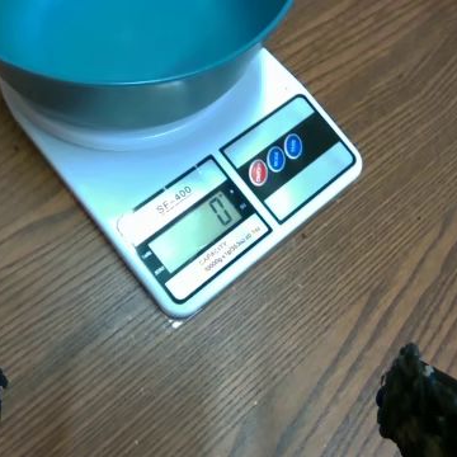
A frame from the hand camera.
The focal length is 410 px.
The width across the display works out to 0.02 m.
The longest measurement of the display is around 0.05 m.
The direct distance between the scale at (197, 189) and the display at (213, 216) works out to 0.02 m.
